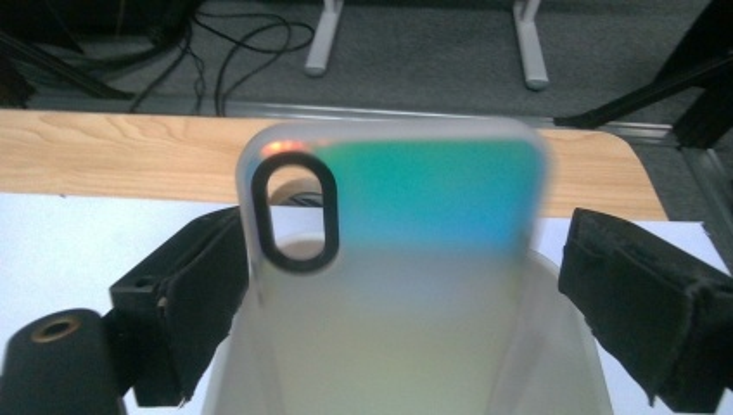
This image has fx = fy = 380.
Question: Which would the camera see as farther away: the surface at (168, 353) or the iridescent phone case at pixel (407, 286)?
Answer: the iridescent phone case at pixel (407, 286)

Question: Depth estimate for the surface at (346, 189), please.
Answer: 7.6 centimeters

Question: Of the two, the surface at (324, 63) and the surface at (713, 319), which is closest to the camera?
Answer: the surface at (713, 319)

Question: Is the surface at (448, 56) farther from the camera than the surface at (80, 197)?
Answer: yep

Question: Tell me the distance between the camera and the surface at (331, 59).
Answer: 135.6 centimeters

